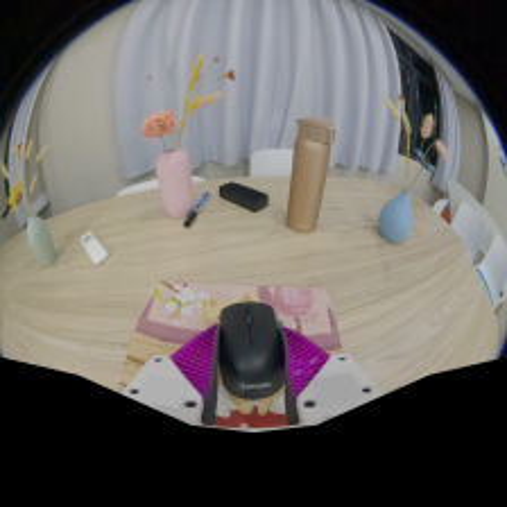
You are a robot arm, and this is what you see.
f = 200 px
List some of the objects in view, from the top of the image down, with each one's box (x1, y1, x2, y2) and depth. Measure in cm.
1. orange flower: [140, 111, 177, 138]; 24.6 cm
2. brown tumbler bottle: [285, 118, 335, 233]; 27.8 cm
3. pink vase: [156, 149, 195, 217]; 32.3 cm
4. white chair: [249, 149, 294, 177]; 88.1 cm
5. black case: [220, 181, 269, 213]; 41.4 cm
6. blue vase: [378, 190, 412, 242]; 32.9 cm
7. blue pen: [183, 192, 210, 229]; 38.6 cm
8. white remote control: [79, 231, 109, 265]; 30.1 cm
9. pink floral mouse pad: [136, 281, 342, 351]; 23.4 cm

